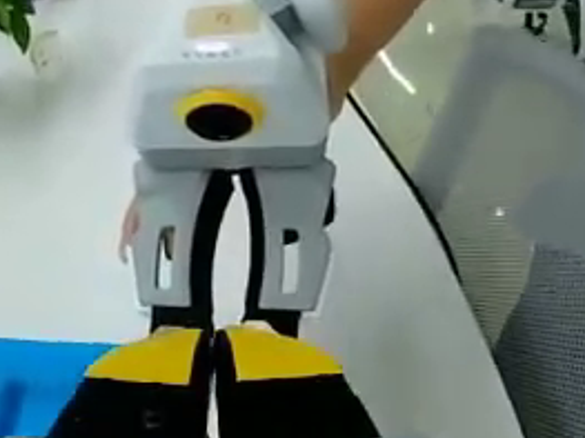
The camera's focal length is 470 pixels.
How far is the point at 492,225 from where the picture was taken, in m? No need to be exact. About 0.38 metres from the camera.
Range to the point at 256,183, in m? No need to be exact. The camera is 0.19 metres from the point at 256,183.
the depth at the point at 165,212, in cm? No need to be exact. Somewhere near 19 centimetres.
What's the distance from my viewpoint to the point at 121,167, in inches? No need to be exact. The camera is 20 inches from the point at 121,167.
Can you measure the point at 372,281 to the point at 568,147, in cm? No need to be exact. Somewhere around 18 centimetres.
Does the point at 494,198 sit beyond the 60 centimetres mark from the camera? No.
